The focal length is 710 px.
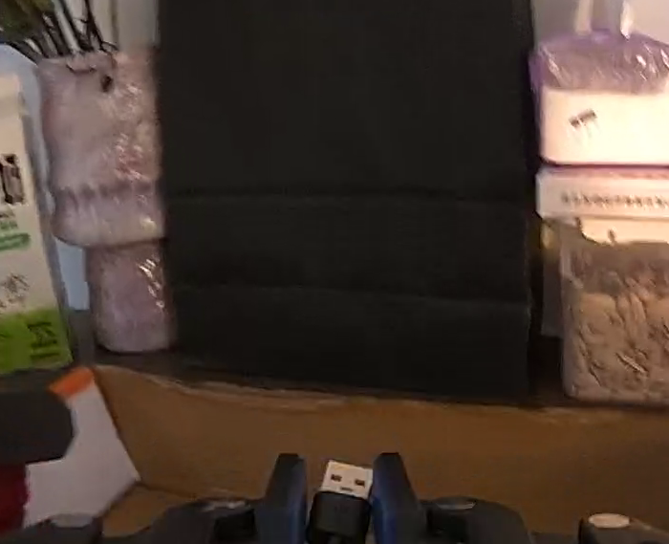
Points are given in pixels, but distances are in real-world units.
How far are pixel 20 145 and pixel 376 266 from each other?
0.283 m

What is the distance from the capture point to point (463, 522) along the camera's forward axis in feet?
0.306

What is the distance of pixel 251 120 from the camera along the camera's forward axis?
467 millimetres

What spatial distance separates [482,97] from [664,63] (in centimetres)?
10.8

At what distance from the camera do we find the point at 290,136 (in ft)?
1.504

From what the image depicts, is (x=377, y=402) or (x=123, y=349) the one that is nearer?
(x=377, y=402)

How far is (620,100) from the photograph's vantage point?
0.352 m

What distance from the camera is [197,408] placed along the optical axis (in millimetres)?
341

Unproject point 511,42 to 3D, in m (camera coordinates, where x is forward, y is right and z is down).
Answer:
(0.378, 0.099, -0.130)

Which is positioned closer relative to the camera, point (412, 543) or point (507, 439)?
point (412, 543)

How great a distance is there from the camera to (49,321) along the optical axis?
536 mm

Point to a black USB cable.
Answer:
(340, 496)

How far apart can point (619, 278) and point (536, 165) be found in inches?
3.26

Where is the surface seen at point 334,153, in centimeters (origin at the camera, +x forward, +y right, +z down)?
(44.8, 0.0, -7.5)

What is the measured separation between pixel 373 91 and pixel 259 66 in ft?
0.267

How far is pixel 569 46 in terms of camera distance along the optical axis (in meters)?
0.353

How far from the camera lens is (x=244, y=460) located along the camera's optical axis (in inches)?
13.39

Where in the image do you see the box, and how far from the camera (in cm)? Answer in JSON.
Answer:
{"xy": [428, 445], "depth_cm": 30.2}

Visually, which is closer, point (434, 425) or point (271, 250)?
point (434, 425)
